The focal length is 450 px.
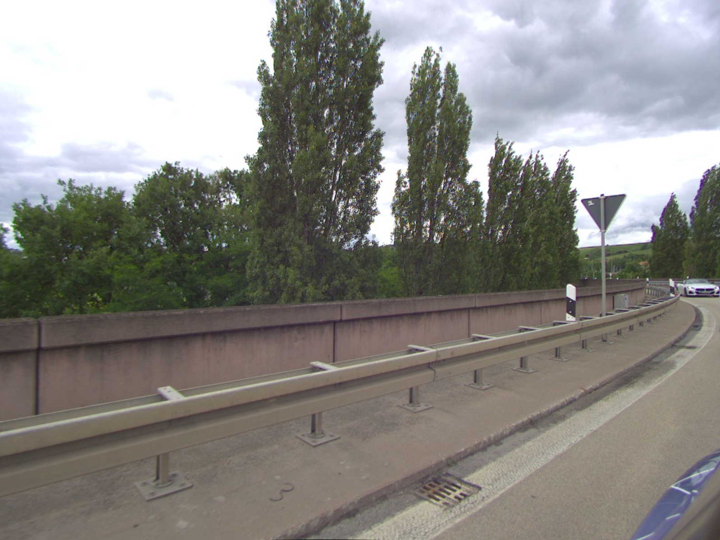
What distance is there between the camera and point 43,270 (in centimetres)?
1986

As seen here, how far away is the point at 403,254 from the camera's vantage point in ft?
93.2

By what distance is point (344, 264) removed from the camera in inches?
804

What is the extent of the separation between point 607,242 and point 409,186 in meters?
18.9

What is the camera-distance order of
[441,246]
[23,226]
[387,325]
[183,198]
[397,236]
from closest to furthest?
1. [387,325]
2. [23,226]
3. [183,198]
4. [397,236]
5. [441,246]

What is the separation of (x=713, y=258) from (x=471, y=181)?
59.1 meters

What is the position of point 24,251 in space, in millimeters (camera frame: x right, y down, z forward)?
(-14768, -769, 18652)

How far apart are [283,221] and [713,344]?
45.3ft

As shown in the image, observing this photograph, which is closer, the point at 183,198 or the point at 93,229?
the point at 93,229

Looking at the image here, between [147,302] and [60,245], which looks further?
[60,245]

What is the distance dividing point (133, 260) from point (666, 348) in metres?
21.8

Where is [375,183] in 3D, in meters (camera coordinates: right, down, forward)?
(0.66, -3.55, 19.16)

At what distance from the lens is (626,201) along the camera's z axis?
9385 millimetres

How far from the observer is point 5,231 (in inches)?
806

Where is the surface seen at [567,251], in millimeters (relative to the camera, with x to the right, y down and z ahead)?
(24105, -2102, 54152)

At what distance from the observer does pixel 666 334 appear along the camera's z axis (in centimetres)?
1108

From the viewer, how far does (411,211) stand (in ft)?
92.9

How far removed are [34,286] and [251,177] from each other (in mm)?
14587

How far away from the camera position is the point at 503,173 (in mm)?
38912

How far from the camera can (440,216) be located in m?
26.5

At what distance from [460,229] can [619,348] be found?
1857 centimetres

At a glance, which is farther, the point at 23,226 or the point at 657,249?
the point at 657,249

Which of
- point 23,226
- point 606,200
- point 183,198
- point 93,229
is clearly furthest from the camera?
point 183,198
